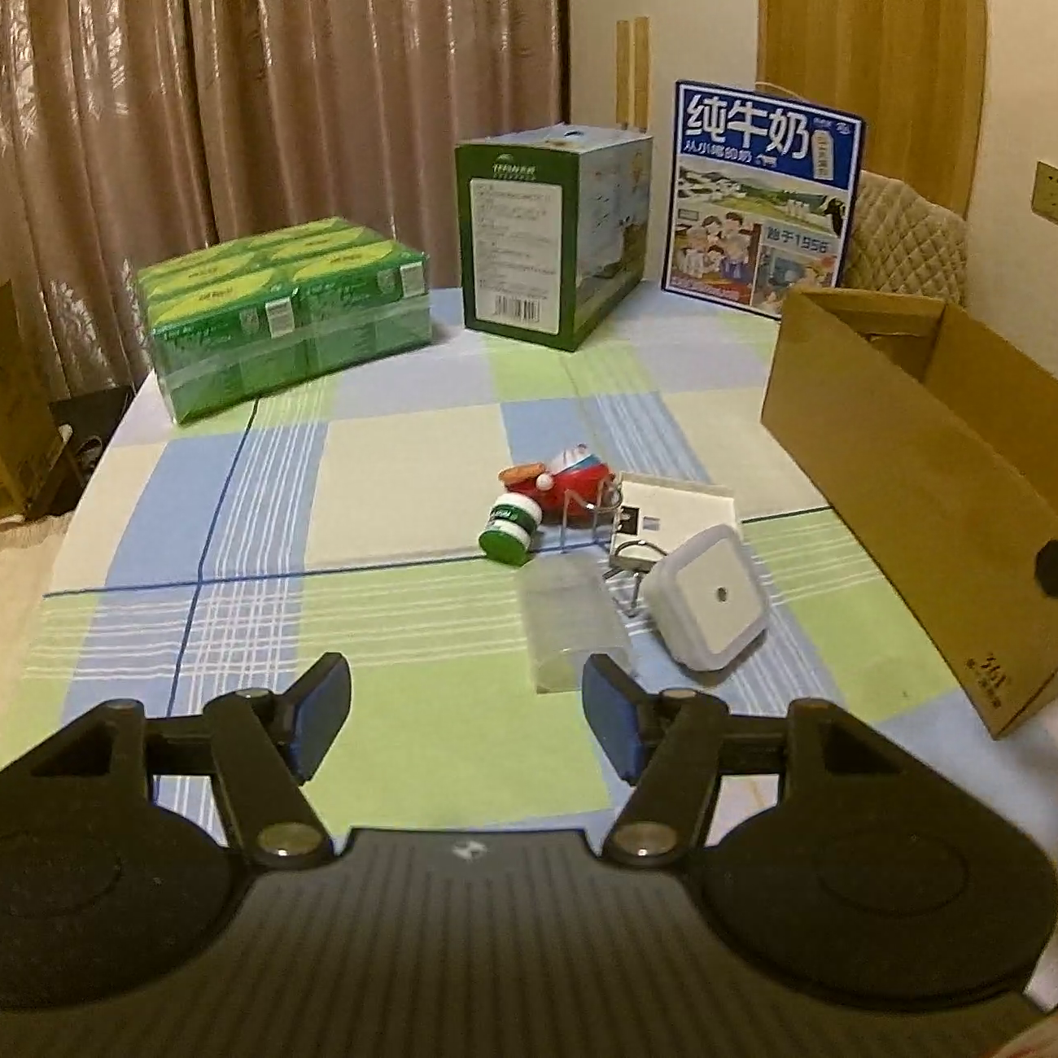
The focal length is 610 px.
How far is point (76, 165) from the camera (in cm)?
109.1
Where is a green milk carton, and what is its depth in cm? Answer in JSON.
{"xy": [550, 203], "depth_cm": 49.0}
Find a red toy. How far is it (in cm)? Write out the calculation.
Location: (577, 472)
Edges: (524, 495), (608, 468)
Span in the image = sqrt((608 - 524)^2 + (495 - 468)^2) = 88 px
Real span: about 5.5 cm
Distance = focal length * real span / span in the image = 610 * 5.5 / 88 = 38.1 cm
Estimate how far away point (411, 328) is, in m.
0.569
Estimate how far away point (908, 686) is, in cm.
27.9
